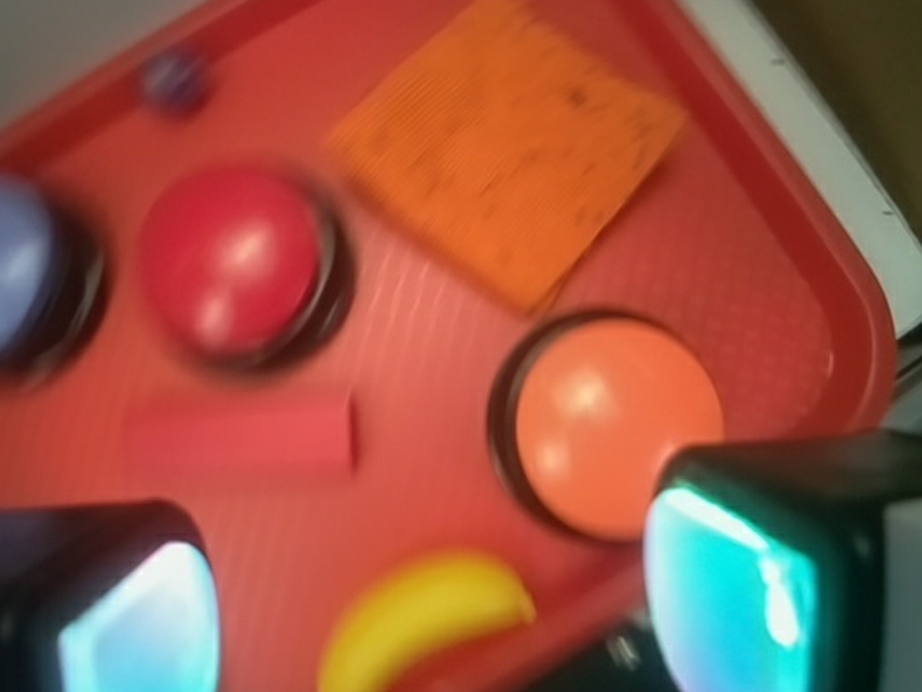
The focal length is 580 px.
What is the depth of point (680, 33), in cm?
23.6
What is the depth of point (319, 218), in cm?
22.1
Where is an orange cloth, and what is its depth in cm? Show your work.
Location: (504, 145)
Edge pixels: (404, 63), (609, 220)
Span in the image = sqrt((609 - 404)**2 + (220 - 63)**2) = 258 px
Real span ~ 10.2 cm
Depth = focal length * real span / span in the image = 580 * 10.2 / 258 = 22.9 cm
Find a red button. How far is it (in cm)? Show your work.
Location: (229, 246)
Edge pixels: (230, 168), (230, 356)
Span in the image = 356 - 168 = 188 px
Real span ~ 7.2 cm
Depth = focal length * real span / span in the image = 580 * 7.2 / 188 = 22.2 cm
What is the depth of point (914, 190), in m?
0.24
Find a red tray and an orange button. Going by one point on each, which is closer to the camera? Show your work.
Red tray: pixel (725, 250), depth ~ 24.0 cm
Orange button: pixel (616, 394), depth ~ 19.9 cm
Depths: 19.9 < 24.0
Answer: orange button
